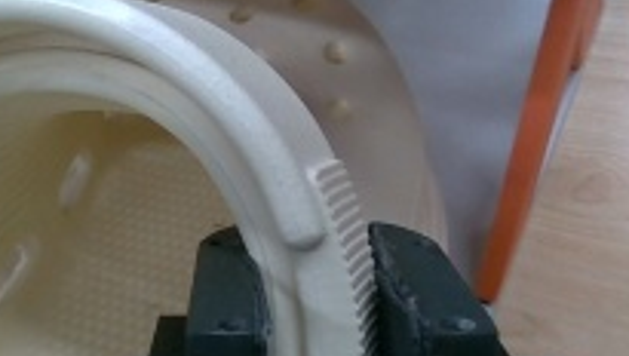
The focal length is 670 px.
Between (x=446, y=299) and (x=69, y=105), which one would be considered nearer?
(x=446, y=299)

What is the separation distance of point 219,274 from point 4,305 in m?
0.101

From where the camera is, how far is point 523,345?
0.209 m

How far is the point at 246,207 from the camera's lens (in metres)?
0.089

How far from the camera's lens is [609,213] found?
0.235 metres

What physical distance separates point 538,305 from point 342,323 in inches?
5.92

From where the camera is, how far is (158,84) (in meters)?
0.092

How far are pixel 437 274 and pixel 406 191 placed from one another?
0.250 ft

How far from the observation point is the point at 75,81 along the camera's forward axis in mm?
97

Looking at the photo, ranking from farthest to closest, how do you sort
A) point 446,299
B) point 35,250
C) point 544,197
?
point 544,197 → point 35,250 → point 446,299

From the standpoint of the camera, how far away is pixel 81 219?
0.179 metres

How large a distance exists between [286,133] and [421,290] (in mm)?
27

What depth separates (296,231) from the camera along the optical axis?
84 mm

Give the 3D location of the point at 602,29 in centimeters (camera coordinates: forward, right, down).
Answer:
(29.3, 11.8, -6.0)

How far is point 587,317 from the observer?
212 mm

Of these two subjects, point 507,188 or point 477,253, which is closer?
point 507,188

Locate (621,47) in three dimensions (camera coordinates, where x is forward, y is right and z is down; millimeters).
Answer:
(285, 123, -51)

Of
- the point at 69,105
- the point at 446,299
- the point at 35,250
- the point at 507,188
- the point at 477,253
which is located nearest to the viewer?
the point at 446,299

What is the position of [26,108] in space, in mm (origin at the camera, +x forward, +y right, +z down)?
(117, -52, -12)

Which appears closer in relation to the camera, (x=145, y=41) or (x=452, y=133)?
(x=145, y=41)

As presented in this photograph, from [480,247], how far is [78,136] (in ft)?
0.427

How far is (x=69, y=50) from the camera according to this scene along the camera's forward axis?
9.5cm

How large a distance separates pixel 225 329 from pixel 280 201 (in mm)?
18
